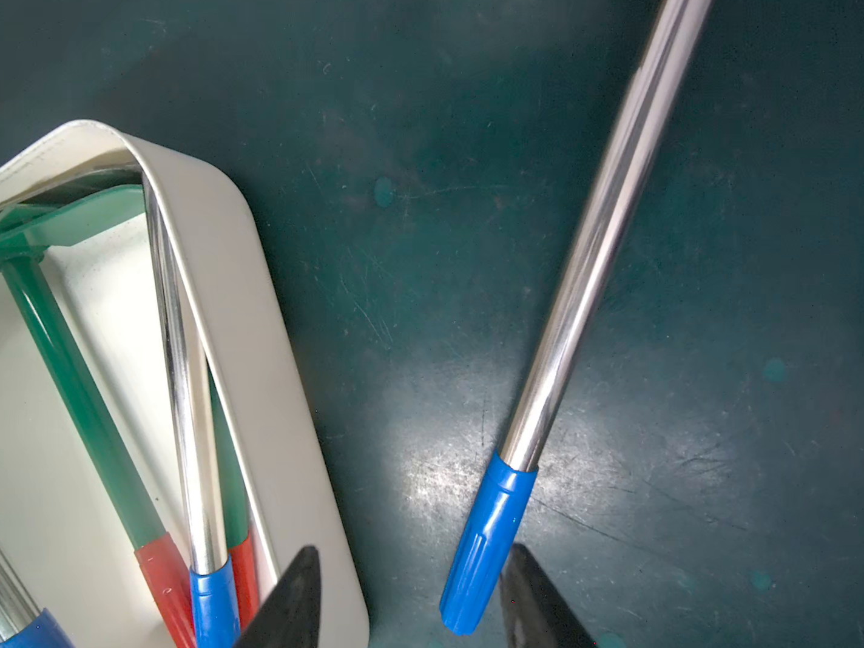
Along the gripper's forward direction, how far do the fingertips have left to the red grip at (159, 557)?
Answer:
14.9 centimeters in the pointing direction.
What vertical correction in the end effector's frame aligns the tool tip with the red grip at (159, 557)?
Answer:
Move 19.3 centimeters down.
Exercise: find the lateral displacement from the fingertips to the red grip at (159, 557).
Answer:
Looks like 18.7 centimeters left.
